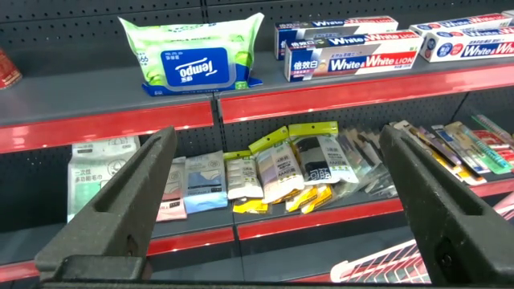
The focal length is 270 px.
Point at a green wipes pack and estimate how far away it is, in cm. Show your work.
Position in the image: (195, 57)
Endpoints: (137, 57), (253, 52)
Apparent size = √((253 - 137)² + (57 - 52)²) = 116 px
True size ≈ 17.0 cm
Distance = focal length × true size / apparent size = 270 × 17.0 / 116 = 39.6 cm
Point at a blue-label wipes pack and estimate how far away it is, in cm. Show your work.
Position in the image: (467, 44)
Endpoints: (466, 29), (468, 58)
Apparent size = √((468 - 466)² + (58 - 29)²) = 29 px
True size ≈ 5.2 cm
Distance = focal length × true size / apparent size = 270 × 5.2 / 29 = 48.4 cm
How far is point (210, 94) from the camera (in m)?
0.432
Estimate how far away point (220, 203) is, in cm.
74.7
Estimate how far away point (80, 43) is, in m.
0.605
